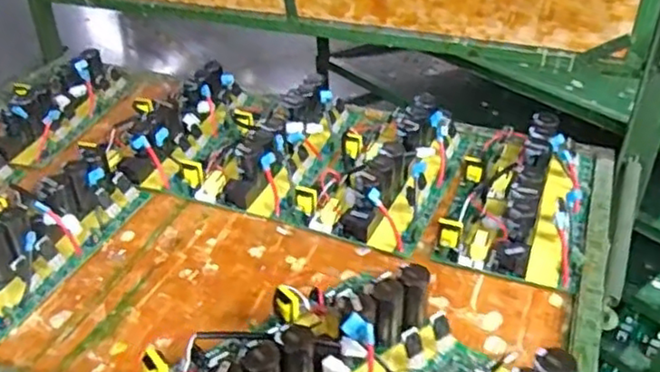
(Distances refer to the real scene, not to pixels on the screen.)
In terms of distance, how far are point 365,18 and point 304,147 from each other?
0.601ft

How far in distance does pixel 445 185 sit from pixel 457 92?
1.903 ft

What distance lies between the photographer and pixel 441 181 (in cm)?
73.6

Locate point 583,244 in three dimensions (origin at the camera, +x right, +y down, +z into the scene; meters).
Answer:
(0.254, 0.059, 0.638)

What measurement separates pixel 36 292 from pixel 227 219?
0.202m

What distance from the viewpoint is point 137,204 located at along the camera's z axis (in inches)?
28.26

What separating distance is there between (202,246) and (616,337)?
714mm

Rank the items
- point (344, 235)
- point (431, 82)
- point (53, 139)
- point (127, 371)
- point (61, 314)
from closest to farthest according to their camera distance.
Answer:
point (127, 371), point (61, 314), point (344, 235), point (53, 139), point (431, 82)

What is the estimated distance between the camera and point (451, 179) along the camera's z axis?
0.746 meters

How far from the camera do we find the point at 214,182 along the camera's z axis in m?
0.727

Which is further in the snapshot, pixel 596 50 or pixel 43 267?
pixel 596 50

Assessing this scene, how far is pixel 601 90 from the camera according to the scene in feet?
3.128

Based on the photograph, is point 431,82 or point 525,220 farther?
point 431,82

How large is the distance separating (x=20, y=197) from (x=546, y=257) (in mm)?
575

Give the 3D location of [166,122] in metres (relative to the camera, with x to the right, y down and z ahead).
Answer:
(-0.202, -0.078, 0.788)

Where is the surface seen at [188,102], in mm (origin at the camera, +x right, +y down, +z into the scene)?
(-192, -113, 861)

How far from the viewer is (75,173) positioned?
0.681 meters

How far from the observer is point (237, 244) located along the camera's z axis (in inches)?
26.12

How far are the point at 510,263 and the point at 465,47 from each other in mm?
292

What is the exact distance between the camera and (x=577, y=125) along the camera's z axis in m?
1.145

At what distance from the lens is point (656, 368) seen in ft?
3.047

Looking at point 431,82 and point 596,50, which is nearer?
point 596,50

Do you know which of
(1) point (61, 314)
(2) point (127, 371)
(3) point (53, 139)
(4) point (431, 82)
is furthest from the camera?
(4) point (431, 82)
